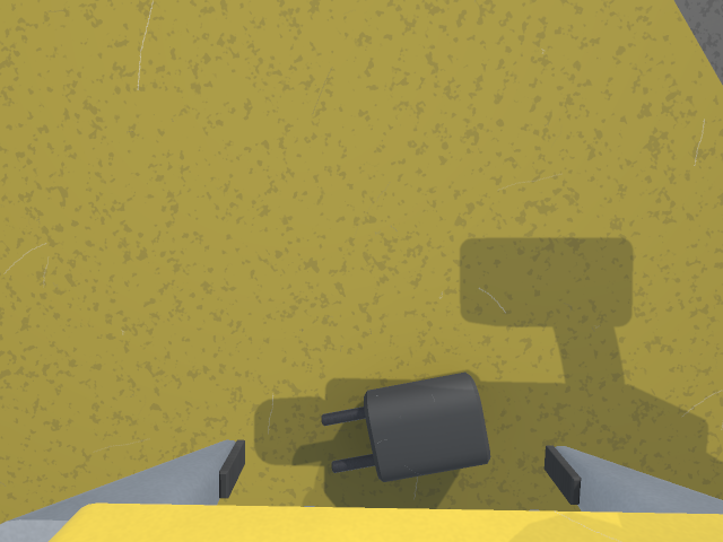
How far off is the charger at x=419, y=428 from the hand's fingertips (cm)? Leave out the unit. 4.2
Follow the gripper's pointing line: does it get within 4.9 cm of the surface at x=382, y=453? Reply YES or NO. YES.
Need depth of the surface at x=367, y=42 from the camera. Give it in cm. Leave out the unit. 17.0
I need the approach-axis distance from the fingertips to the surface at x=99, y=107. Give it in cm. Leave out the unit. 6.6
pointing at the surface at x=99, y=107: required horizontal and vertical move
Give it in cm. left by 10.9, up by 10.5
Alignment to the surface at x=367, y=42, two components please: lateral and vertical. Give it in cm. left by 0.7, up by 12.8
The surface at x=382, y=453 — how far ahead of the fingertips along the approach axis (cm)? Leave out the unit. 3.9
